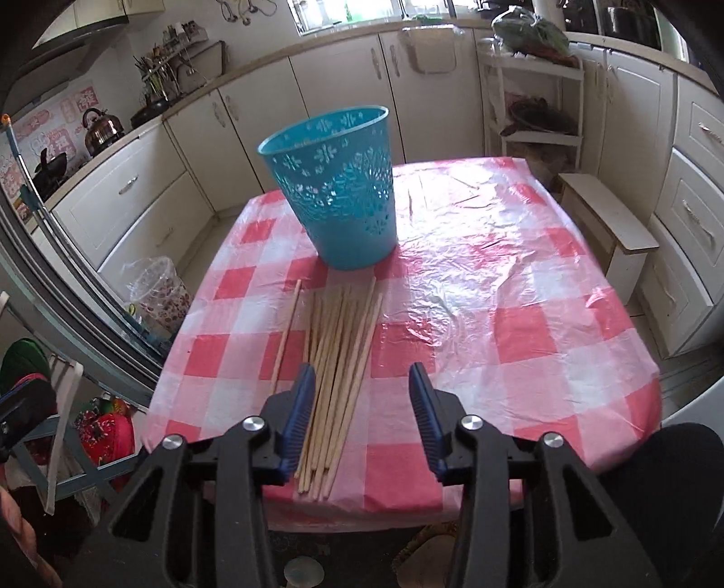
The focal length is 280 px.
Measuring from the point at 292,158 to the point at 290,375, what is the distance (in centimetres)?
19.2

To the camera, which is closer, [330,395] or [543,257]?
[330,395]

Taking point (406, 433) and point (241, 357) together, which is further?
point (241, 357)

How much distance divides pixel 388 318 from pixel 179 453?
218 mm

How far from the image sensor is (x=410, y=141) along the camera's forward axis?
106.4 cm

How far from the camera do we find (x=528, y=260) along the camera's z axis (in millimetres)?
265

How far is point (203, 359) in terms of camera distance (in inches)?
10.64

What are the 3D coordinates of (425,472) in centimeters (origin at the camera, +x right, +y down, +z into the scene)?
(4.4, 11.8, 16.5)

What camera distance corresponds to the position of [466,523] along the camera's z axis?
0.043 metres

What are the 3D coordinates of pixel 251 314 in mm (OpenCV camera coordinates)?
(-126, 12, 300)

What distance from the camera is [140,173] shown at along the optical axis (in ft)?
2.888

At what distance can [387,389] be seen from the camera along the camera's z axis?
0.706 feet

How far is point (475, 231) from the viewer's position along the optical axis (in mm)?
311

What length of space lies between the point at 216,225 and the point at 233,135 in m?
0.548

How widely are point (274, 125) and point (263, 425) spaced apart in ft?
4.364

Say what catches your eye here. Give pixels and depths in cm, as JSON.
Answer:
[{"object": "worktop", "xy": [521, 316], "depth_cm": 22.6}]

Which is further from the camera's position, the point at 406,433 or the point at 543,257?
the point at 543,257

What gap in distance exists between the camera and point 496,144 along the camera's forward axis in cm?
86.5
